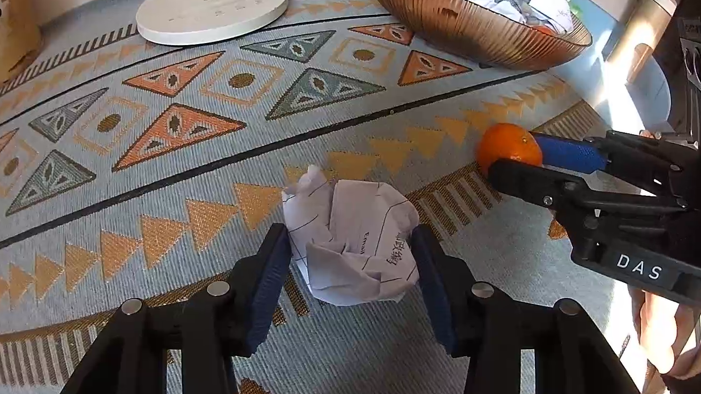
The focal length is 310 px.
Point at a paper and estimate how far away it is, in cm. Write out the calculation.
Location: (350, 232)
Opposite edges: (289, 235), (409, 235)
Apparent size = 409 - 289 = 120 px
Physical size ≈ 4.5 cm
Depth = focal length × physical size / apparent size = 310 × 4.5 / 120 = 11.6 cm
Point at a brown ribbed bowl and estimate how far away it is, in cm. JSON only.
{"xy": [449, 21], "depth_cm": 19.8}
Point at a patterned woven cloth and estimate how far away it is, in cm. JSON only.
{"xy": [130, 167], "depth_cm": 14.1}
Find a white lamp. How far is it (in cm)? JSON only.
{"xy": [209, 6], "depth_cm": 23.7}
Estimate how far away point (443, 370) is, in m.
0.10
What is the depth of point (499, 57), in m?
0.21
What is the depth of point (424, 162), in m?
0.18
